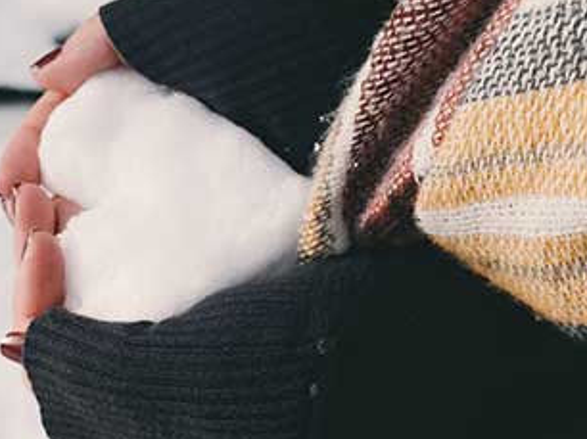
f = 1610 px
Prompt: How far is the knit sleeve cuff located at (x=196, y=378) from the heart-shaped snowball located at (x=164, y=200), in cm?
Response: 9 cm

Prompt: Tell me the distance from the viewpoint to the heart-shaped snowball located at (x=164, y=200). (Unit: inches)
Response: 24 in

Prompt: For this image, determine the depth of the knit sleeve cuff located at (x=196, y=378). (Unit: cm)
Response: 56 cm

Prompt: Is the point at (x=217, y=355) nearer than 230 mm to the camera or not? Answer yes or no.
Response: no

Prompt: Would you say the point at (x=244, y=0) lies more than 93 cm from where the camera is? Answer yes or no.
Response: no

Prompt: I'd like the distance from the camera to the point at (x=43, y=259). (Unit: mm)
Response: 632 mm

